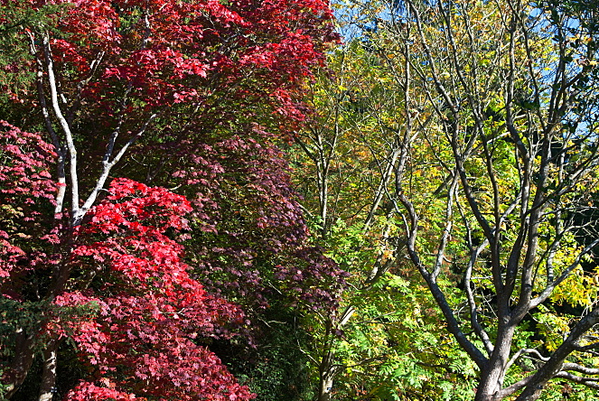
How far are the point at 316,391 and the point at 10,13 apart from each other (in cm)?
1062

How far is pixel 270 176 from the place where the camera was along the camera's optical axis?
36.0ft

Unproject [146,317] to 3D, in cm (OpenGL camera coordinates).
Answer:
(-197, -151, -946)

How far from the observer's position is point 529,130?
8930 millimetres

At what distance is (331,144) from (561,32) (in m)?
6.94

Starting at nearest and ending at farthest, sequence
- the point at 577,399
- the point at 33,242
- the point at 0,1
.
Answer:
the point at 0,1
the point at 33,242
the point at 577,399

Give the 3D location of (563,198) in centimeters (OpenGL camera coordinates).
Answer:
(360, 3, -995)

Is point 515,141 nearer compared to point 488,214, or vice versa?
point 515,141

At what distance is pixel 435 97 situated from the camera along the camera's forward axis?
468 inches

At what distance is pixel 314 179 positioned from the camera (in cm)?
1500

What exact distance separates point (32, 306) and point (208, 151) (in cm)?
339

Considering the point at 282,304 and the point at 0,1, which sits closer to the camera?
the point at 0,1

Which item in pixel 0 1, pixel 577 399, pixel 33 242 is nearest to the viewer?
pixel 0 1

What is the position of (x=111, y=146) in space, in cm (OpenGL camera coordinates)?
(-254, 73, -988)

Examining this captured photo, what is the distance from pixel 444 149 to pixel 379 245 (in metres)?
2.67

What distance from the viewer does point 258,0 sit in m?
10.7

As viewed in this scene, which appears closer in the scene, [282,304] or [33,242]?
[33,242]

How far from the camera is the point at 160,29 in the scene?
10186 millimetres

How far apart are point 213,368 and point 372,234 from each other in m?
4.79

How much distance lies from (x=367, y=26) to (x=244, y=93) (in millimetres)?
2973

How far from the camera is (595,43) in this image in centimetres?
558

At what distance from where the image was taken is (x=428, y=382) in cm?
1305

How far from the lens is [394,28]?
415 inches
